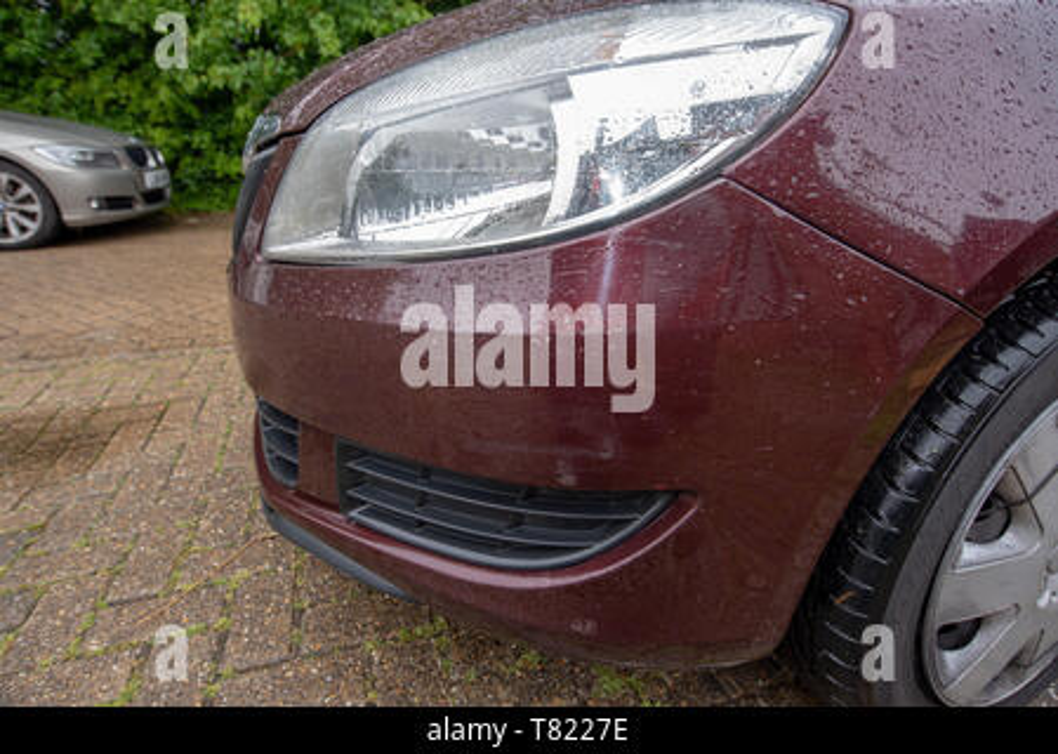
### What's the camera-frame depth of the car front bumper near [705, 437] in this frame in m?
0.802 meters.

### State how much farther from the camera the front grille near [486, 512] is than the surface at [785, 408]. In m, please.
0.135 meters.

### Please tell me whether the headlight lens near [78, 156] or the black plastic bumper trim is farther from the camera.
The headlight lens.

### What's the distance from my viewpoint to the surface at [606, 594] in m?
0.869 meters.

